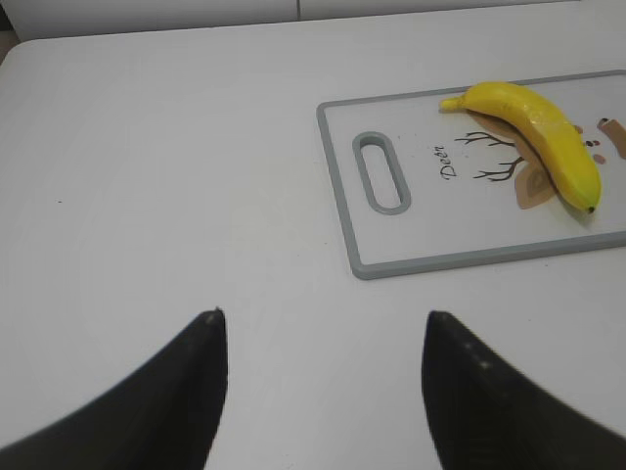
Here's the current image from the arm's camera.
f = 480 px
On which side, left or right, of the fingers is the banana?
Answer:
right
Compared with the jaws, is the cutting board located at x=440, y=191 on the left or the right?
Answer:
right
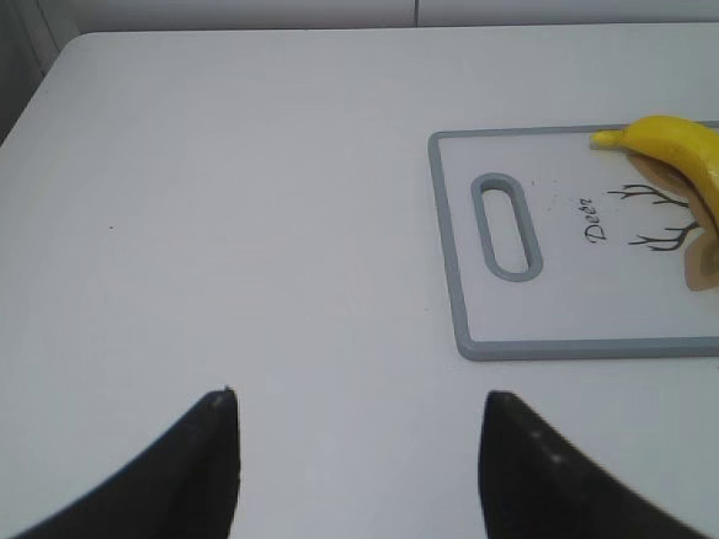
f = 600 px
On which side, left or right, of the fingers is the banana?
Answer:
right
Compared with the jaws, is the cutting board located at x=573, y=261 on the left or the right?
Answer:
right
